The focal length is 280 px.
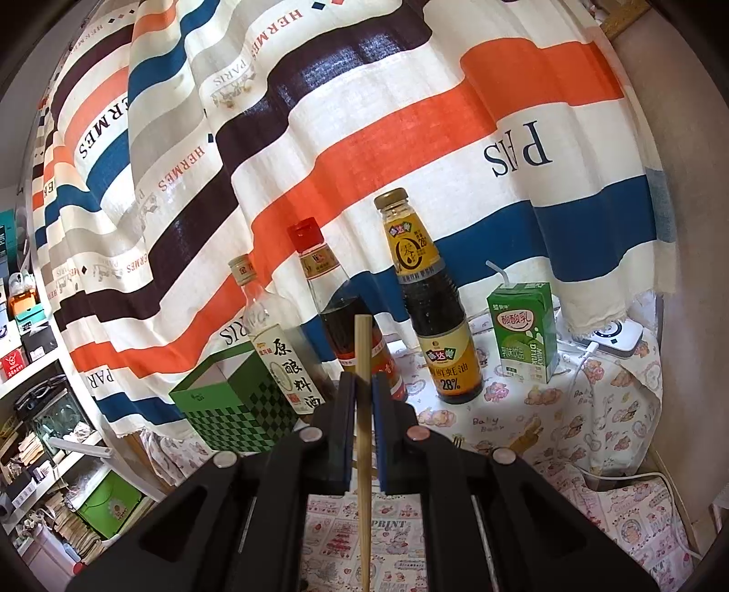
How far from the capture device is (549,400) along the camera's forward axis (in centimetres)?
25.4

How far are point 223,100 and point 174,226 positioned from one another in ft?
0.615

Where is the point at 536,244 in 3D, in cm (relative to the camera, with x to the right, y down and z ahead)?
(18.8, -6.8, 25.4)

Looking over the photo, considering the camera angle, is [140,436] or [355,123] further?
[140,436]

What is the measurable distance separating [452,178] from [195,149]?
0.365 m

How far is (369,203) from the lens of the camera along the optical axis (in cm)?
26.7

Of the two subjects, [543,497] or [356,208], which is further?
[356,208]

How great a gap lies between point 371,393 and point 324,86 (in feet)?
0.925

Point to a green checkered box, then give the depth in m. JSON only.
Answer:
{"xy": [237, 401], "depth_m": 0.319}

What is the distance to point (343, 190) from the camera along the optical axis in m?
0.265

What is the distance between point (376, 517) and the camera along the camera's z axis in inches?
12.94

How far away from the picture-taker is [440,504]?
0.050 m

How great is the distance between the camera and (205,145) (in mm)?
320

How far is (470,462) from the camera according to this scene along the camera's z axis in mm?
69

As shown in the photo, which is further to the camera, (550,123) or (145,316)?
(145,316)

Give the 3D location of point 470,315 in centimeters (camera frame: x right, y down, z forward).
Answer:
(13.3, 1.0, 32.5)

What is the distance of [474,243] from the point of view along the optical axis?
0.279m

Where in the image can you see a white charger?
(615, 337)

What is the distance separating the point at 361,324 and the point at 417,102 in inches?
9.30

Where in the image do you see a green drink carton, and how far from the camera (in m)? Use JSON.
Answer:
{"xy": [524, 333], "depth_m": 0.258}
